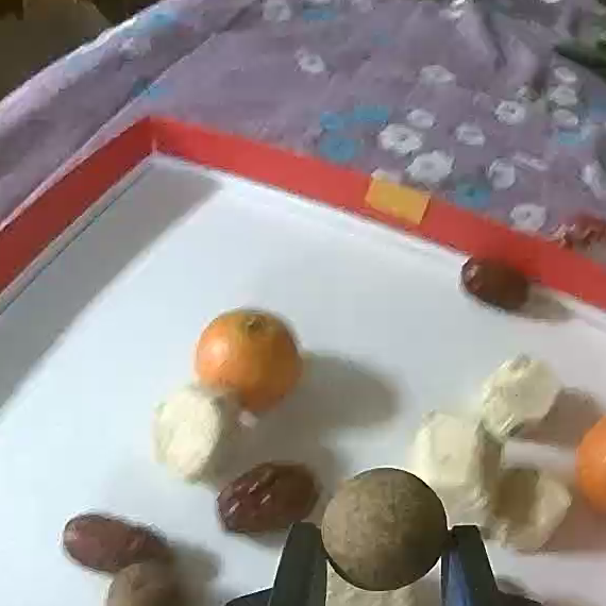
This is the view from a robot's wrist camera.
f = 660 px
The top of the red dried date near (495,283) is 0.7 inches above the work surface.
